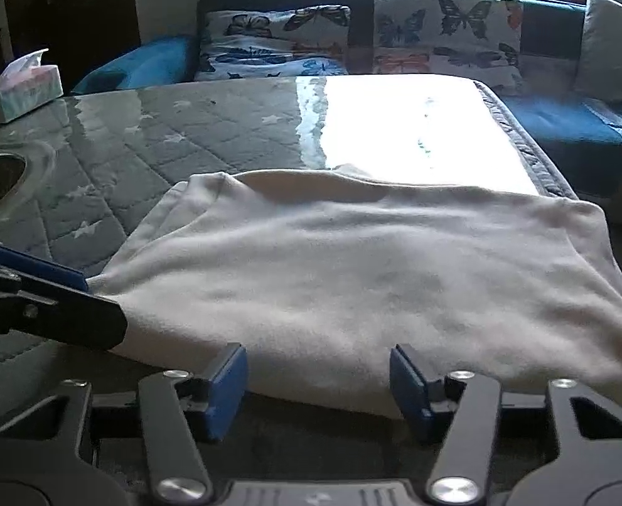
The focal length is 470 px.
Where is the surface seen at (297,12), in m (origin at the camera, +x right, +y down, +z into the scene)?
(-0.056, -0.974, 1.717)

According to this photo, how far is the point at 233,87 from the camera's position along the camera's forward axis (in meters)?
0.590

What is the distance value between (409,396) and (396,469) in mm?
69

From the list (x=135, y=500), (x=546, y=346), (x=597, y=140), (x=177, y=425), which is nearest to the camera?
(x=135, y=500)

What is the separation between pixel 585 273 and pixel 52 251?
0.325 m

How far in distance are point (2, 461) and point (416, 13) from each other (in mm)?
1919

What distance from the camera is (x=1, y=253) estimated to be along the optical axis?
16.4cm

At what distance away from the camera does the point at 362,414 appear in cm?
18.0

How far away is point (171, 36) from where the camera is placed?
1.828 m

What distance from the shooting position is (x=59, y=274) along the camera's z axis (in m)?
0.182

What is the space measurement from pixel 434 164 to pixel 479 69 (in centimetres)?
153.0

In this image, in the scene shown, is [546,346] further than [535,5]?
No

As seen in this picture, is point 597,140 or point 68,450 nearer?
point 68,450

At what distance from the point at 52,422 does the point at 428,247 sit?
0.191m

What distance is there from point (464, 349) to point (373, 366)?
0.036m

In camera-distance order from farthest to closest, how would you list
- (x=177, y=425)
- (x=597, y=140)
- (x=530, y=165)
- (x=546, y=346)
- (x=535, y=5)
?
(x=535, y=5)
(x=597, y=140)
(x=530, y=165)
(x=546, y=346)
(x=177, y=425)

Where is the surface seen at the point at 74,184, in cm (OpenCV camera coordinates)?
(-21.2, -6.0, 37.6)

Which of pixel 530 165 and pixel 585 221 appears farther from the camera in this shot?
pixel 530 165

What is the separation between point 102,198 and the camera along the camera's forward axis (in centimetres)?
35.0

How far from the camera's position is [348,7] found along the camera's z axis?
1.708 m

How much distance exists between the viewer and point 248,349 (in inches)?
7.21

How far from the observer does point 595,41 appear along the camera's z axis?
1.545 m

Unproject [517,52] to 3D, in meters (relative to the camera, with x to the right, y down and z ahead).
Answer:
(0.844, -0.817, 1.651)
